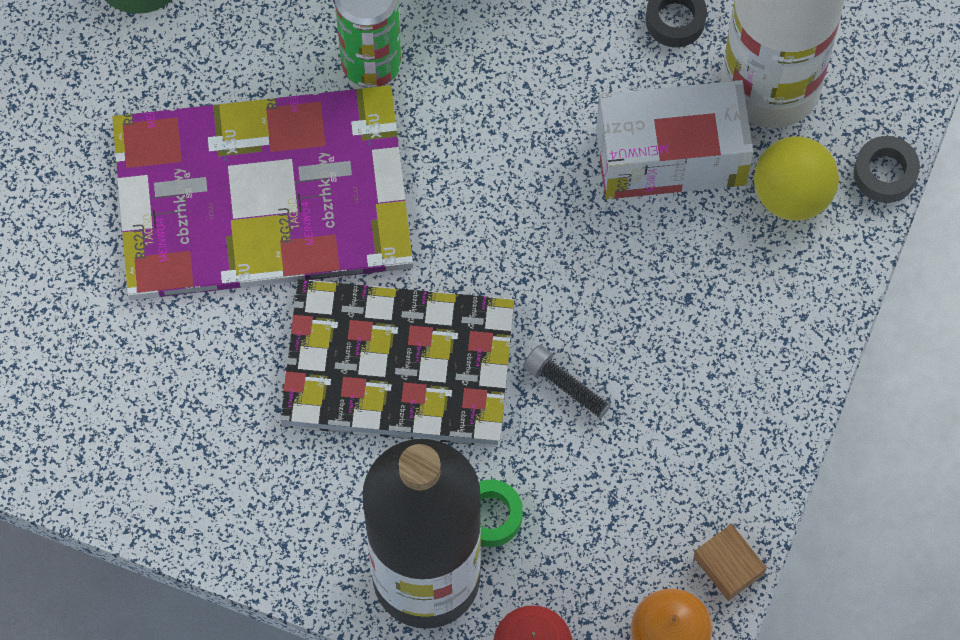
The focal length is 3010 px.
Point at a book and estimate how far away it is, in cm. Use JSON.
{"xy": [261, 192], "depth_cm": 255.8}
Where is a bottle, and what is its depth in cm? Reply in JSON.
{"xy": [423, 532], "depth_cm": 221.0}
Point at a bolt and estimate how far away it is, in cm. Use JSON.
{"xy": [564, 380], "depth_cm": 249.6}
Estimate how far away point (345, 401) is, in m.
2.489
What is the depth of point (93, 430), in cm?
250.0
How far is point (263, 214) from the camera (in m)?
2.551
